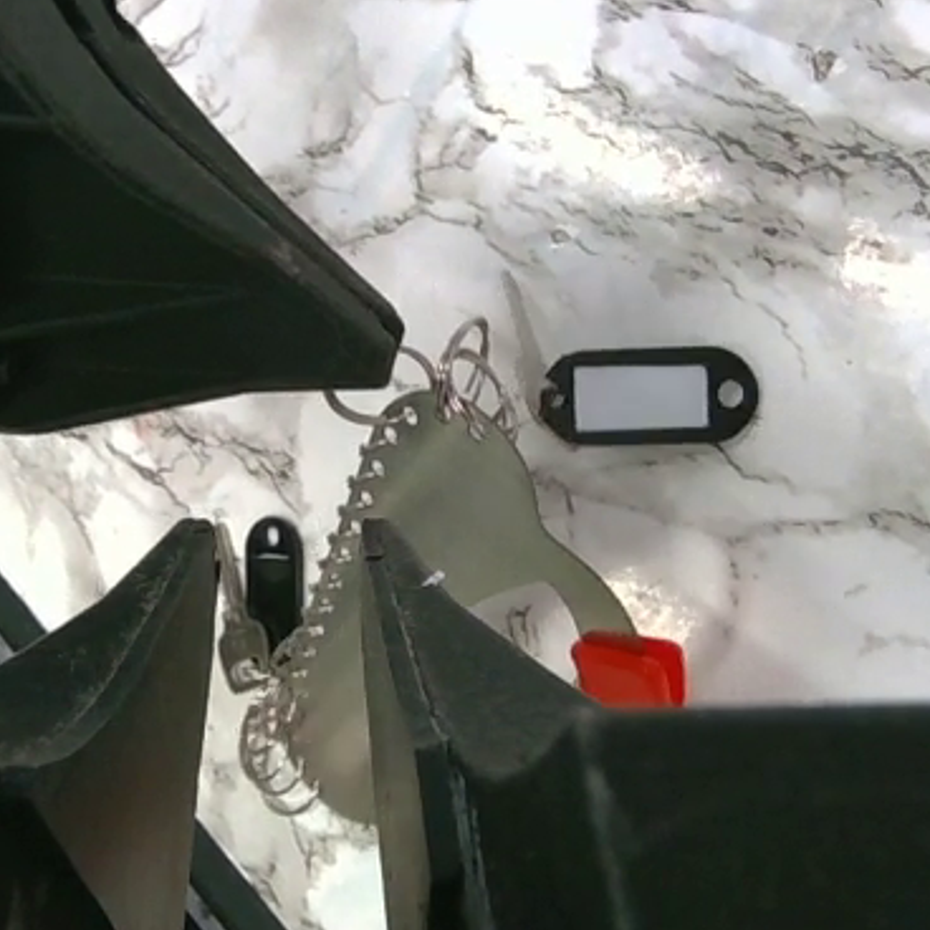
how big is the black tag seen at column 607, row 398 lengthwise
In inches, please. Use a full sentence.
From one end to the other, the black tag seen at column 607, row 398 is roughly 2.0 inches.

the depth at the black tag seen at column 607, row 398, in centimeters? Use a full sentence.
The black tag seen at column 607, row 398 appears at a camera distance of 24.5 centimeters.

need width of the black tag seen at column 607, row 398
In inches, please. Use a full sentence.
The physical width of the black tag seen at column 607, row 398 comes out to 0.9 inches.

